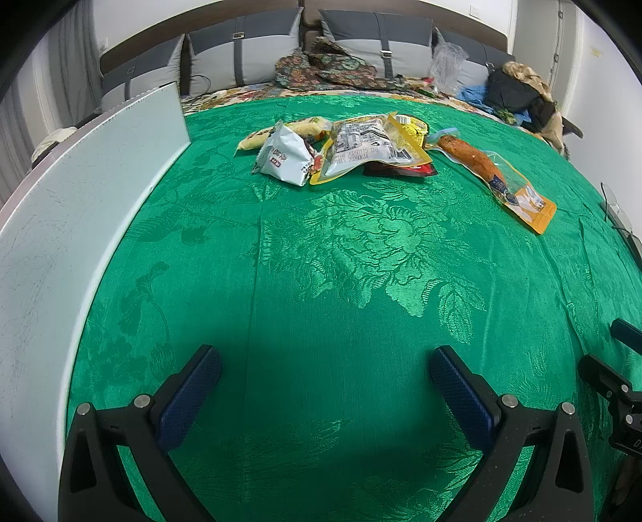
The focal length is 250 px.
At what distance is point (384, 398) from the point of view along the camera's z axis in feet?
0.33

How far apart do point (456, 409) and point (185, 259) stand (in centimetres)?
17.4

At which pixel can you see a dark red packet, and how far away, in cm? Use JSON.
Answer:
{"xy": [399, 170], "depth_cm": 19.3}

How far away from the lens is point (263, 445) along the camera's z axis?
87 millimetres

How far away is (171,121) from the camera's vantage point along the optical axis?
0.699 ft

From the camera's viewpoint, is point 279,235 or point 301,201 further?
point 301,201

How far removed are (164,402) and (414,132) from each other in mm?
321

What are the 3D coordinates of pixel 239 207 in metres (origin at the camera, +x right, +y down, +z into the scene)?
(-0.065, -0.053, 0.179)

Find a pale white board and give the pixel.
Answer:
[80,193]

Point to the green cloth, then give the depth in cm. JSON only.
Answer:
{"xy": [321, 249], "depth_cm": 15.2}

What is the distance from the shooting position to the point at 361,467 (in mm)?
81

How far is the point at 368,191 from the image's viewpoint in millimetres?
188

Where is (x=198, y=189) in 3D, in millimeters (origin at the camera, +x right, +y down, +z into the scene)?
(-116, -80, 198)

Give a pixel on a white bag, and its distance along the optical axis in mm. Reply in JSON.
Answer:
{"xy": [286, 158], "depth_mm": 179}

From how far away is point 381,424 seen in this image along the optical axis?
3.66 inches

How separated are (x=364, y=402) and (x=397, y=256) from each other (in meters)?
0.09

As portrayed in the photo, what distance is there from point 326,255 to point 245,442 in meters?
0.11

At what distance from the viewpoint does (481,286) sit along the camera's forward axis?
5.29 inches

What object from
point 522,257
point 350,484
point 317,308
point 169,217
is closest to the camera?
point 350,484

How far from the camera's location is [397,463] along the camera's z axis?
0.08 metres

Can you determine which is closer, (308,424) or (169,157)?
(308,424)

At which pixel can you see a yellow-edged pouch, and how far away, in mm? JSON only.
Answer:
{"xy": [371, 147], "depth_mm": 187}

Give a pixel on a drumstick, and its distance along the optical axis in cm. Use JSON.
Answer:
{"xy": [496, 177], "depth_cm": 19.9}
